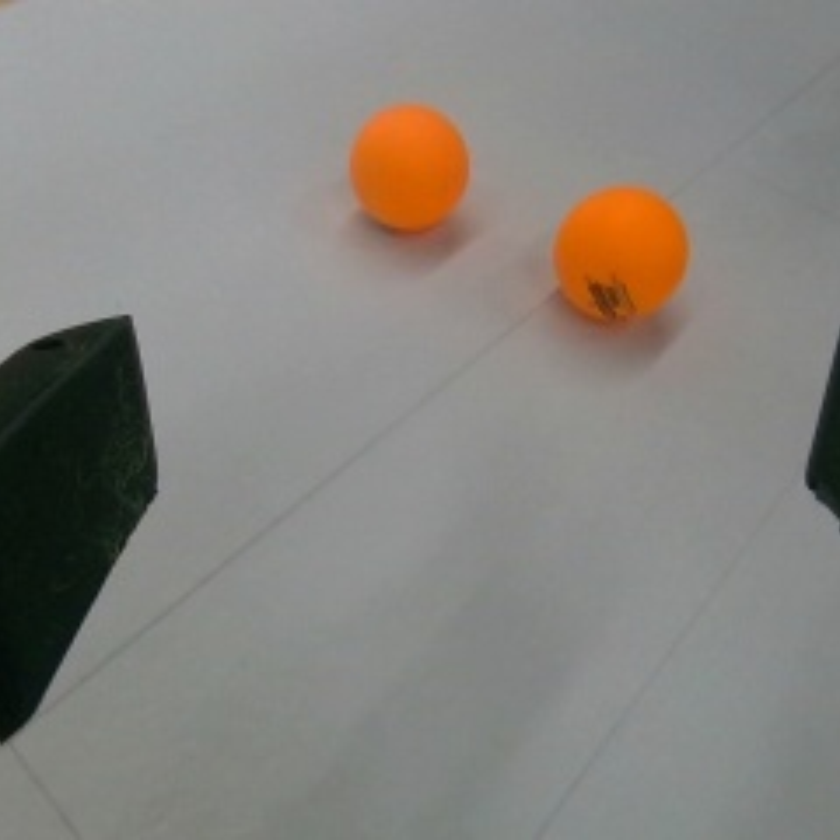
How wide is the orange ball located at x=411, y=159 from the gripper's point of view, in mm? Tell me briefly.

roughly 37 mm

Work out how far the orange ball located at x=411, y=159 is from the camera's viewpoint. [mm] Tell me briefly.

237 mm, roughly.

